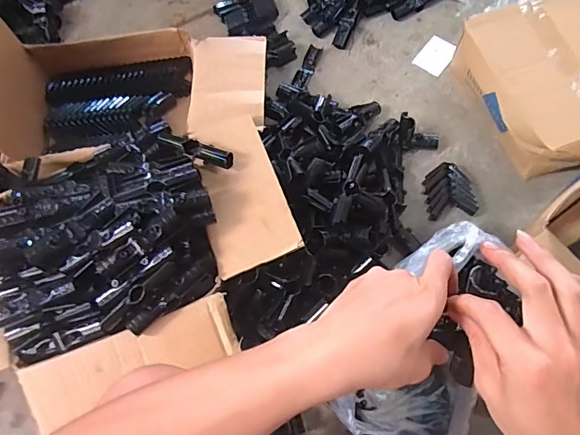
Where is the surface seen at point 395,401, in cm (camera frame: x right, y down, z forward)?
(16.8, 28.9, 73.2)

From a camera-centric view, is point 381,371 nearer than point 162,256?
Yes

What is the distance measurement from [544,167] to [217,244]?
2.005ft

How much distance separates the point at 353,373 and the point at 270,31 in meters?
0.879

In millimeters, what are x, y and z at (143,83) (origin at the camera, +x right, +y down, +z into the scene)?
(-314, -288, 946)

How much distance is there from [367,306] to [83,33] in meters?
1.026

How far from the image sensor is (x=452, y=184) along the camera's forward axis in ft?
2.717

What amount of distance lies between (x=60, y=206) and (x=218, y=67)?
37.4 centimetres

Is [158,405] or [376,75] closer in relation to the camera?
[158,405]

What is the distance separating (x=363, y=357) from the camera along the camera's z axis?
0.313 meters

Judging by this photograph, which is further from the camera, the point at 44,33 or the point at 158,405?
the point at 44,33

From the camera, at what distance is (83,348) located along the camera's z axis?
66.7cm

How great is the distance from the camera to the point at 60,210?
67.6 centimetres

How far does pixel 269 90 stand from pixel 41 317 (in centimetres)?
59.6

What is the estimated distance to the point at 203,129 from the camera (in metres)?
0.767

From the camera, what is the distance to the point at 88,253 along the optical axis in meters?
0.639

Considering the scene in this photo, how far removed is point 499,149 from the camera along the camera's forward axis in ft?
2.850

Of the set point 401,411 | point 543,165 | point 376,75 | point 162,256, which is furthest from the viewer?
point 376,75

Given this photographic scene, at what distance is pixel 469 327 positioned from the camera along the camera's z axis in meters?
0.360

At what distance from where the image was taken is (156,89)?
3.102 ft

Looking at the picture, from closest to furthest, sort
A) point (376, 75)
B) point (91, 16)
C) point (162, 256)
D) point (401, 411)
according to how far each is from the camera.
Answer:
point (162, 256), point (401, 411), point (376, 75), point (91, 16)

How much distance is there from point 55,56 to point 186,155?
1.346 ft

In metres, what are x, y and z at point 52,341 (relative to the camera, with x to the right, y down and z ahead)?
(-0.344, 0.177, 0.671)
